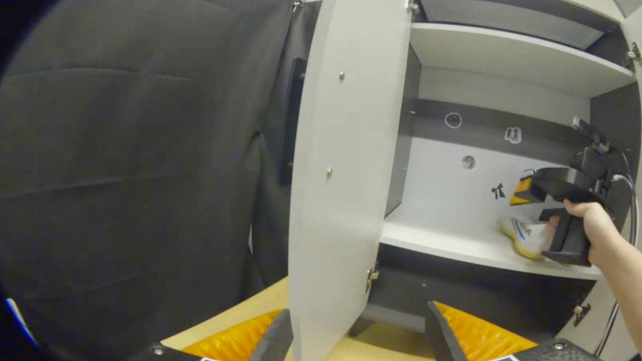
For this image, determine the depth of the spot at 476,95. Looks like 0.522 m.
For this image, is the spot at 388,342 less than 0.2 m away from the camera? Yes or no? no
